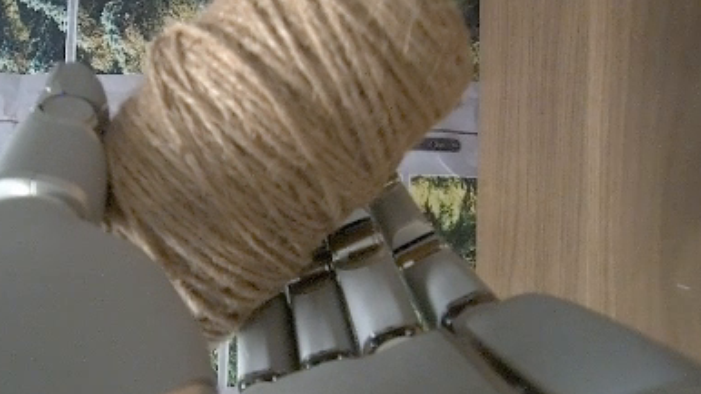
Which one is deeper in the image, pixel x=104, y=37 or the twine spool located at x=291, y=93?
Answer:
Pixel x=104, y=37, it's more distant.
